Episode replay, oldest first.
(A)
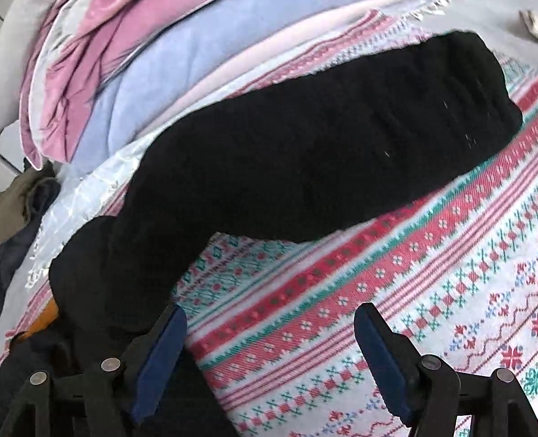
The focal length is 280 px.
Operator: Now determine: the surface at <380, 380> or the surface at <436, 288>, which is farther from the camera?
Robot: the surface at <436, 288>
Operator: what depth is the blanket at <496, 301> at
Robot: 4.7 inches
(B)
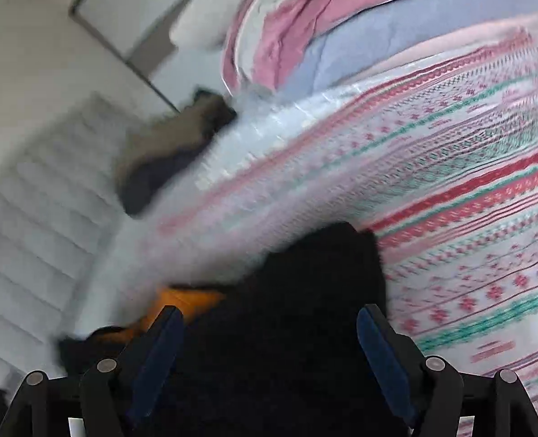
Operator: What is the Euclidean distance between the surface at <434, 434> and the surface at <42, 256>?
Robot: 49.2 inches
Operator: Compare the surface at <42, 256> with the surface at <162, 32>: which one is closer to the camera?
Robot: the surface at <42, 256>
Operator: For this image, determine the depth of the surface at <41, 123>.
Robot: 44.1 inches
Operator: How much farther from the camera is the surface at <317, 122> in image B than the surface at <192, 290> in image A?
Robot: 8.0 inches
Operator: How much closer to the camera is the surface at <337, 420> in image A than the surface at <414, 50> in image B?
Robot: 7.7 inches
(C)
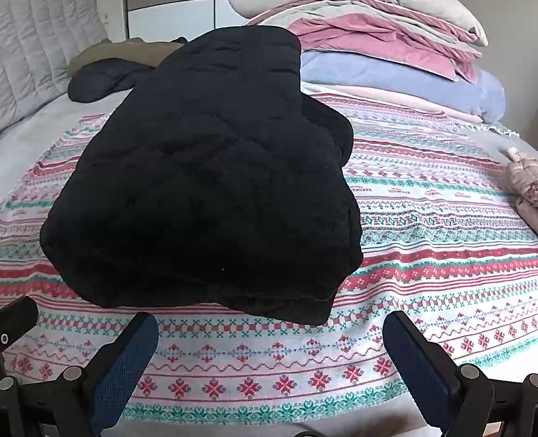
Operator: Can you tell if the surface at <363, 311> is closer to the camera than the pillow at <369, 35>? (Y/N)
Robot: Y
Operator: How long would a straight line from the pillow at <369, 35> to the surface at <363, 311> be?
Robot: 32.6 inches
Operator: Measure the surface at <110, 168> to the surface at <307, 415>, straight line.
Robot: 9.2 inches
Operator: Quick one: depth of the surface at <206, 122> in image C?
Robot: 8.2 inches
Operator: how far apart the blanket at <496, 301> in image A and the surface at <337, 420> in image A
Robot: 4.7 inches
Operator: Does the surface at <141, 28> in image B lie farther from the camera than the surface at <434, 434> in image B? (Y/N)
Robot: Y
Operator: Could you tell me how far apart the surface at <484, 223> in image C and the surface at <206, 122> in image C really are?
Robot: 16.9 inches
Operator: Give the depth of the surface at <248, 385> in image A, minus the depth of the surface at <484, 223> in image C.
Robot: -7.3 inches
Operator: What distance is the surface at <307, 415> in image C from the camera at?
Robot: 6.6 inches
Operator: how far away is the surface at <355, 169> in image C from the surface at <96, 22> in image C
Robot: 52.3 inches
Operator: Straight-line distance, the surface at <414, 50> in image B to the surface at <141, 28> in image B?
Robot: 83.9 inches
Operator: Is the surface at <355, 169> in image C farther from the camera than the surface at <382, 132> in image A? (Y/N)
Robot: Y
